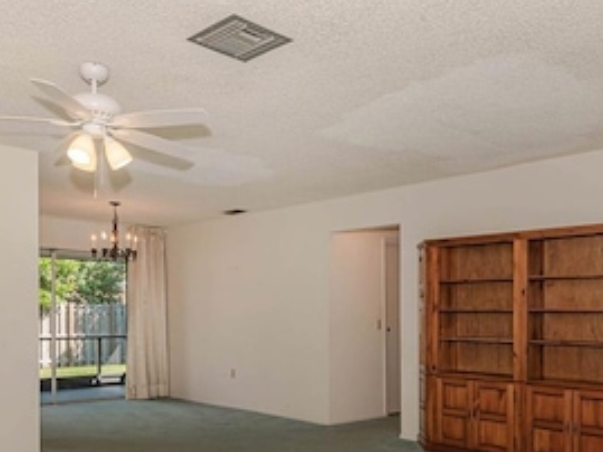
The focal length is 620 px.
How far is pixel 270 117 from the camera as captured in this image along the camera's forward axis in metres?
4.40

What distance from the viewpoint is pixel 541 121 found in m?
4.53

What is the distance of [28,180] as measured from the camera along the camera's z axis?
17.6ft

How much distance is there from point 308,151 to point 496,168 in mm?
1860

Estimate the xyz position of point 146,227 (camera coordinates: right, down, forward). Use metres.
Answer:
(-2.37, 0.07, 9.62)

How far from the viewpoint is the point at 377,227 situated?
7001 millimetres

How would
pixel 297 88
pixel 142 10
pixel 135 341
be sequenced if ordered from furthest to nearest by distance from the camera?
pixel 135 341 → pixel 297 88 → pixel 142 10

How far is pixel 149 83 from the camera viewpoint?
375 centimetres

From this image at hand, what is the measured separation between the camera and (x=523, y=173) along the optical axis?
5.78 meters

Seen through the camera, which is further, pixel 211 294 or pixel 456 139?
pixel 211 294

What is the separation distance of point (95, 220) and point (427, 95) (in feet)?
21.5

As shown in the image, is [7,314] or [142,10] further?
[7,314]

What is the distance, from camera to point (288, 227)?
793 cm

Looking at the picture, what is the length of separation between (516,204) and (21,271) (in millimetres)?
4395

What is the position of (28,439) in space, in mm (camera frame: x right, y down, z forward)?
(-2349, 1842, 5095)

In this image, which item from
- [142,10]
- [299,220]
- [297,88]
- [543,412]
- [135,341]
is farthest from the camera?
[135,341]

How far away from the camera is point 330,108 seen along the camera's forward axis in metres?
4.25

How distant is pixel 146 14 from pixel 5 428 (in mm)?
3775

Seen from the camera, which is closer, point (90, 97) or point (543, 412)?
point (90, 97)

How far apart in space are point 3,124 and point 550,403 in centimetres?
466

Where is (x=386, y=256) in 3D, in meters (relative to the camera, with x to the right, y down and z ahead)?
(1.09, 0.43, 8.06)

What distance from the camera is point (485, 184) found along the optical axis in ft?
19.8

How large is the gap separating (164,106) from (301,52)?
115 cm
